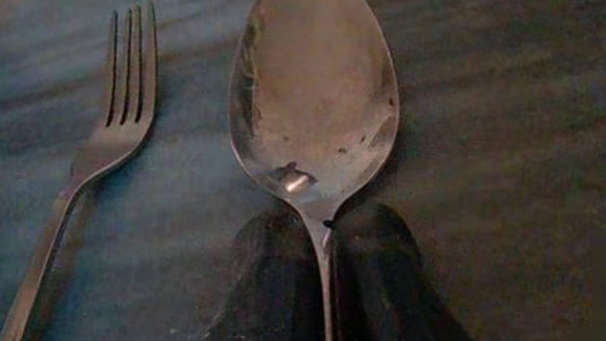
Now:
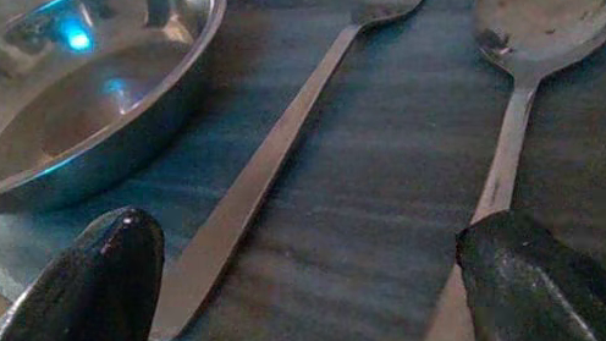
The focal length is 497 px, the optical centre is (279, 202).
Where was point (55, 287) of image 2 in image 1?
on the gripper
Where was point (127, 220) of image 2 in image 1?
on the gripper
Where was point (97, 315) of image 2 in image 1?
on the gripper
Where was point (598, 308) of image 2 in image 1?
on the gripper
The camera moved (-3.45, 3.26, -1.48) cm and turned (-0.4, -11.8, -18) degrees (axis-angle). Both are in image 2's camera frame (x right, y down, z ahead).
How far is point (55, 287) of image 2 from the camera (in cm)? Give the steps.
Same point in image 1: it moves with the camera, so can't triangulate
Depth by eye ≈ 6.7 cm
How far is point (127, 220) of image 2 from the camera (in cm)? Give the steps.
Same point in image 1: it moves with the camera, so can't triangulate
Depth by eye ≈ 8.6 cm
